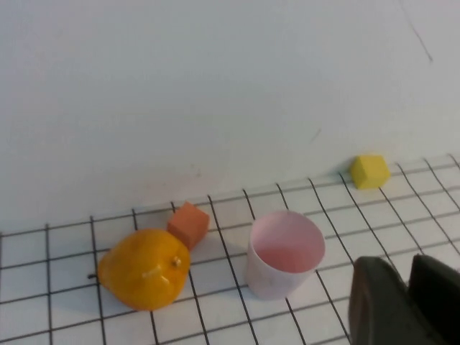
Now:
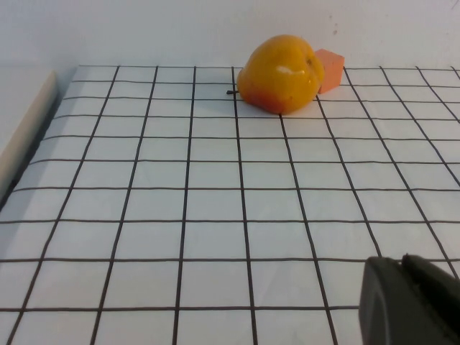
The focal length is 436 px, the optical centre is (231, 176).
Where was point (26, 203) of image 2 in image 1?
out of view
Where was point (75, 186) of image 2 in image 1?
out of view
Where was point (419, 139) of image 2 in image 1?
[283, 312]
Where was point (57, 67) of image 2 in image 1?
out of view
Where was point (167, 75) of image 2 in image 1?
[15, 251]
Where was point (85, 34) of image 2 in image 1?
out of view
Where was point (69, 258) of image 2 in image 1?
out of view
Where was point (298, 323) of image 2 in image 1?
out of view
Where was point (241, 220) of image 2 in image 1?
out of view
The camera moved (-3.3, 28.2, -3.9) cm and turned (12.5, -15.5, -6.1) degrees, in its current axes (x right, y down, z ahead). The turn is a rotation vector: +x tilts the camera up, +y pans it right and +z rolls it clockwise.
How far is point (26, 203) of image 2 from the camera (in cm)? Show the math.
Match in image 1: out of view, so can't triangulate
Estimated depth ≈ 33.9 cm
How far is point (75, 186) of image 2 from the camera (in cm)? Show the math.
Match in image 1: out of view, so can't triangulate
Estimated depth ≈ 35.6 cm
